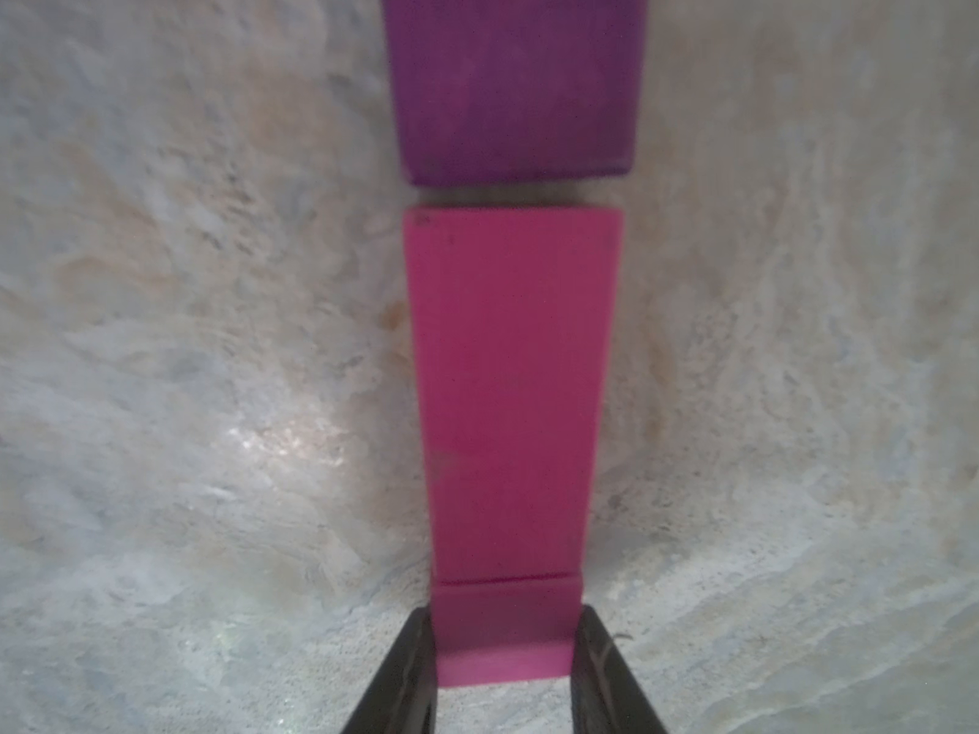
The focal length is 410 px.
| the purple block at pixel [516, 77] gripper-relative location | right by 1 millimetre, up by 96 millimetres and back by 7 millimetres |
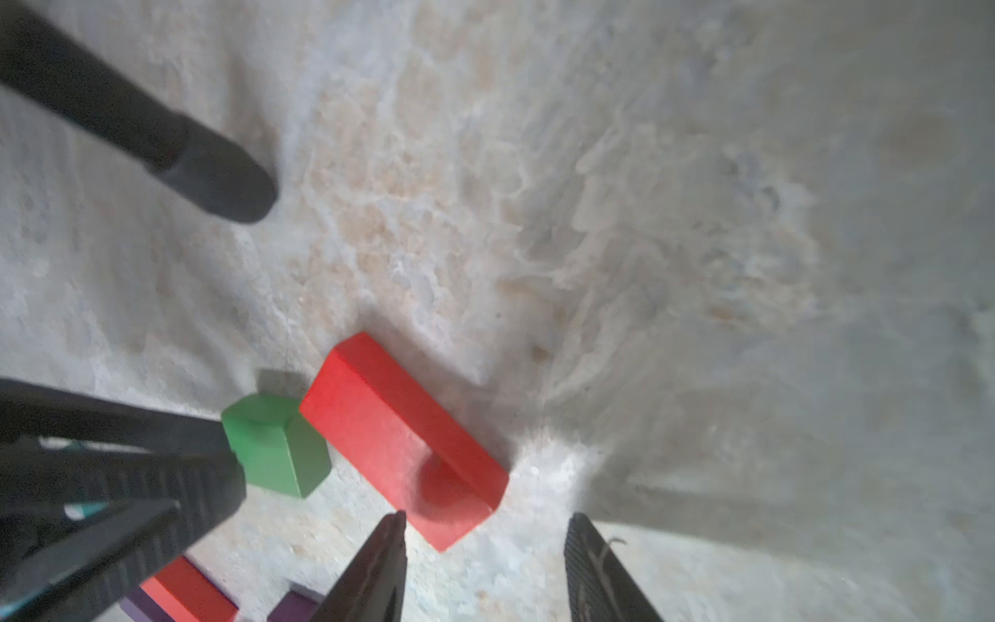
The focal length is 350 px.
| the red block at pixel [368, 407] gripper-relative location | left by 33 millimetres, up by 25 millimetres and forward by 15 millimetres |
